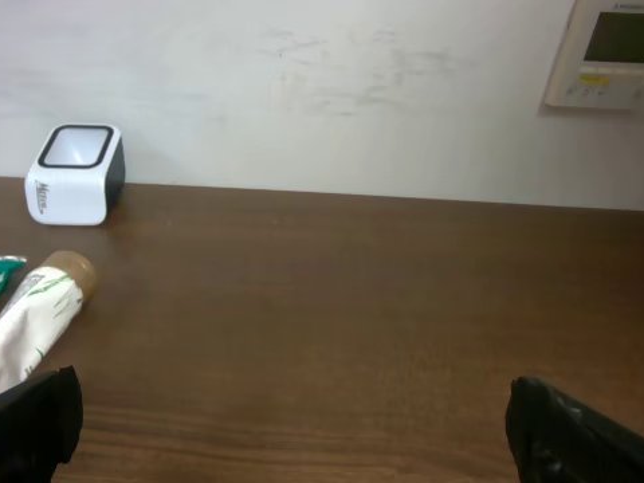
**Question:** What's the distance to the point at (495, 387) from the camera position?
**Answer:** approx. 33.7 centimeters

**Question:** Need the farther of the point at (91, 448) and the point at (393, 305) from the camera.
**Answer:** the point at (393, 305)

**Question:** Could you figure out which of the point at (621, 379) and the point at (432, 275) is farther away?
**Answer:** the point at (432, 275)

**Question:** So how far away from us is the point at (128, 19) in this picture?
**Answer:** approx. 50.6 centimeters

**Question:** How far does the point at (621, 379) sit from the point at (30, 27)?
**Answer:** approx. 71.6 centimeters

